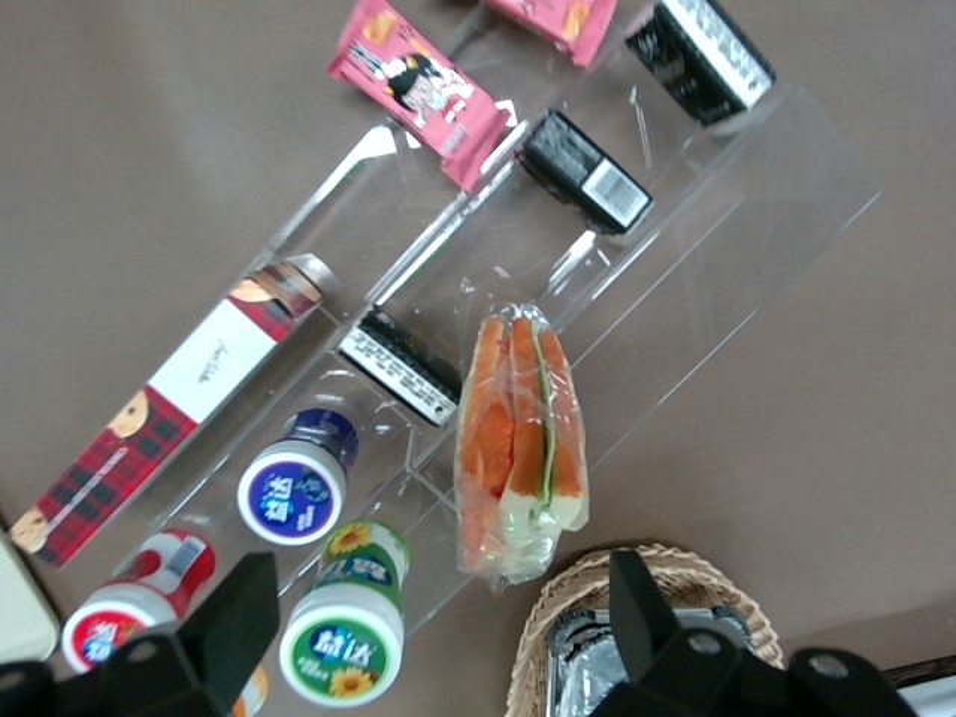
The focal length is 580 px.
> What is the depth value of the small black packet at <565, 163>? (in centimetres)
Looks like 29.9 centimetres.
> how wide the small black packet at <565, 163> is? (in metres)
About 0.032 metres, judging by the image.
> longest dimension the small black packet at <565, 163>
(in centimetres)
7.3 centimetres end to end.
